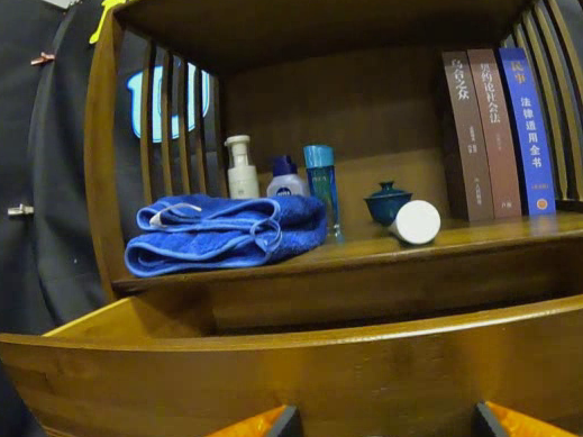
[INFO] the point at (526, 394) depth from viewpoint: 11.2 cm
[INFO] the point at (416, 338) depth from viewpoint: 12.4 cm
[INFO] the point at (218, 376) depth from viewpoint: 14.6 cm
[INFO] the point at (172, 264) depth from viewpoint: 32.9 cm
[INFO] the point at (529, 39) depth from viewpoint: 39.7 cm
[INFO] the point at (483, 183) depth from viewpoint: 41.5 cm
